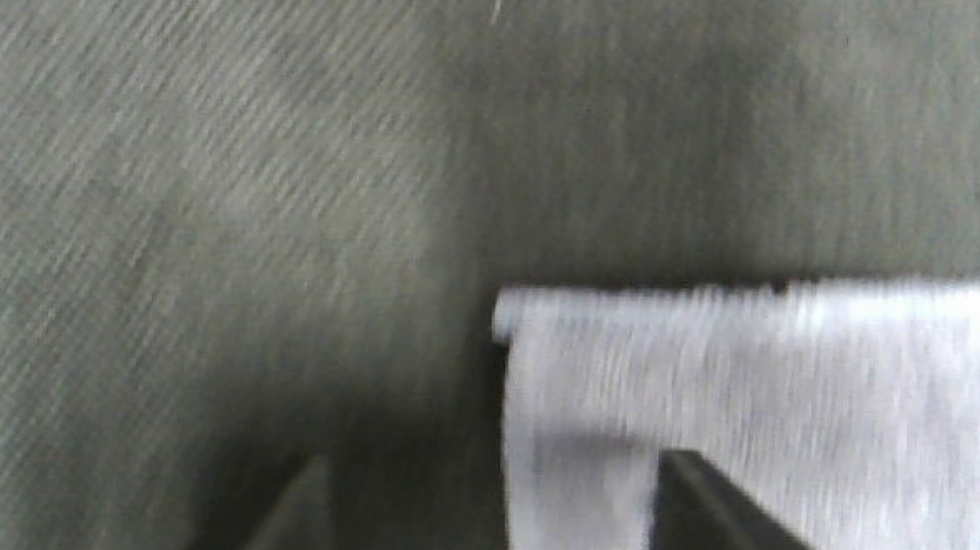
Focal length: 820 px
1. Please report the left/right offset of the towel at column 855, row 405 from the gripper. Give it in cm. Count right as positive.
+6.0
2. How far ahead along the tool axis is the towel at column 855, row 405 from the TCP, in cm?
1.6
